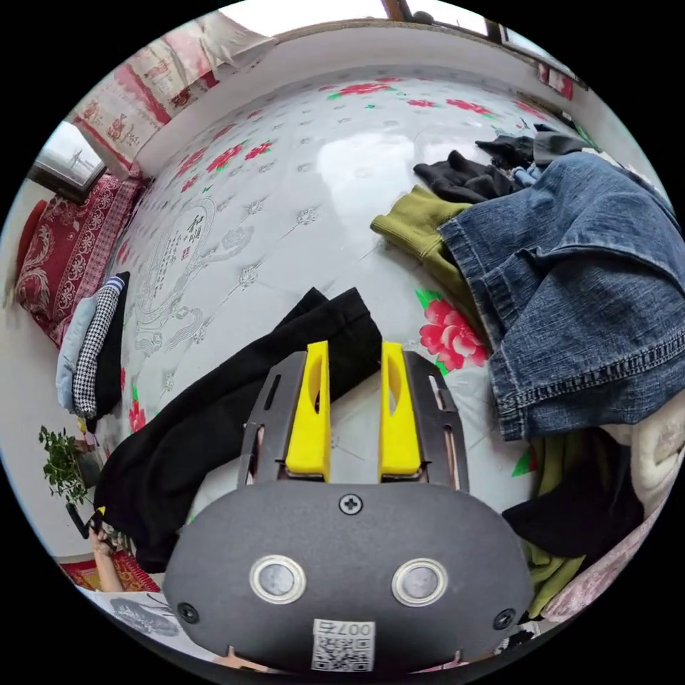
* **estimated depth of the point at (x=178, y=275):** 30.5 cm
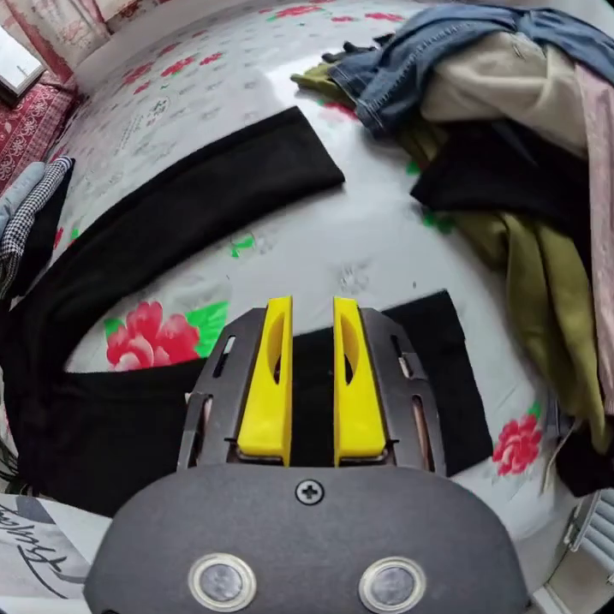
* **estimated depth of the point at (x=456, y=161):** 21.2 cm
